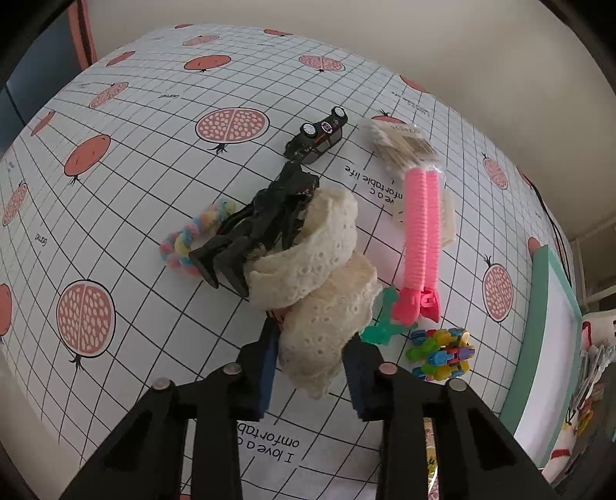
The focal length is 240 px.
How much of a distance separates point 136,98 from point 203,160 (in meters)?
0.187

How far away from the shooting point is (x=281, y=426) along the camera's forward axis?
0.124 m

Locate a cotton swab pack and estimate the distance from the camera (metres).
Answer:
(400, 142), 0.185 metres

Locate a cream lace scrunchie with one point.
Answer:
(320,277)

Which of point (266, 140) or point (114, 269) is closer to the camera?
point (114, 269)

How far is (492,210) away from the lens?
23.2 cm

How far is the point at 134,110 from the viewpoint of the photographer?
18.0 centimetres

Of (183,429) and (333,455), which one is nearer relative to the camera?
(183,429)

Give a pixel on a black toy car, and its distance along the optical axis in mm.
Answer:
(318,135), 164 mm

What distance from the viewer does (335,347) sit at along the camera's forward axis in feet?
0.321

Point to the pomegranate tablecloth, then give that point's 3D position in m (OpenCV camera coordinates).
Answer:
[135, 173], at (-0.152, -0.081, 0.157)

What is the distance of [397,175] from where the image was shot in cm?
19.1

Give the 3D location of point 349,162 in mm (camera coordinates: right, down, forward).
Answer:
(38, -92, 198)

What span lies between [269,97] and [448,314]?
28.3 centimetres

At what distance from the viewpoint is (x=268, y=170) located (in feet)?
0.588

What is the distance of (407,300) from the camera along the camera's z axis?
0.144 meters

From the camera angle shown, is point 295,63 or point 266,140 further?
point 295,63

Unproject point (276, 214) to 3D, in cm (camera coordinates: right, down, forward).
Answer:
(-1.7, -2.8, 12.7)

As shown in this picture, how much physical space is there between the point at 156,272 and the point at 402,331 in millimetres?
178

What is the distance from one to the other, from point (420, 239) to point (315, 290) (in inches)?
3.28

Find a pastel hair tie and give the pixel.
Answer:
(193, 239)

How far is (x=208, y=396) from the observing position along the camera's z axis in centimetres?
6.1
